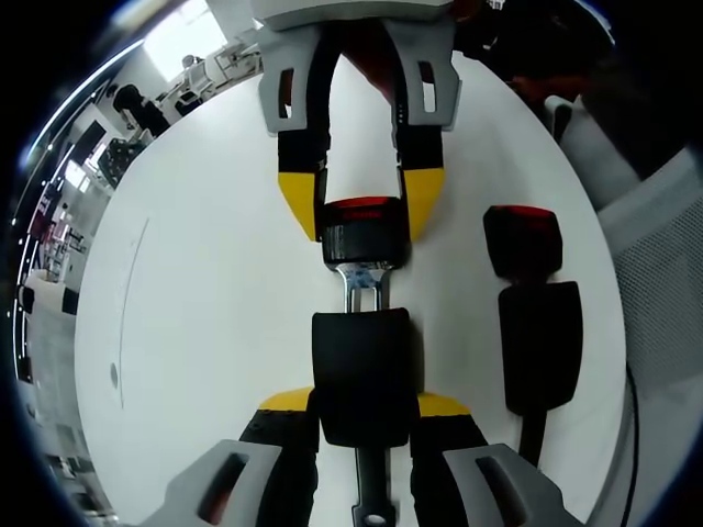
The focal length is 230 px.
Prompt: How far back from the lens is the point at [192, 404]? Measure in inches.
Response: 5.5

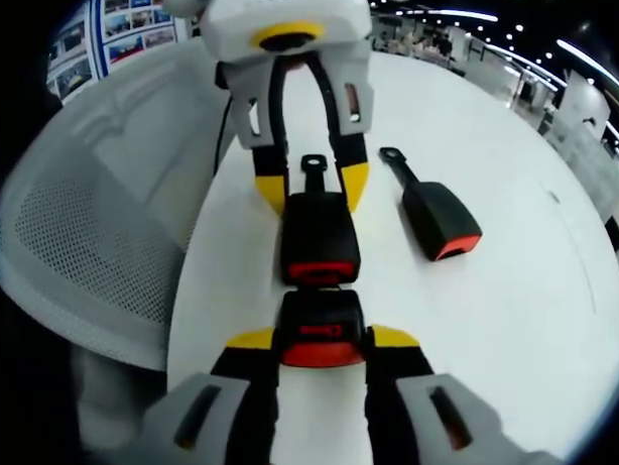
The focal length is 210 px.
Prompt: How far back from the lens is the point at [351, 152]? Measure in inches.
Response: 5.4

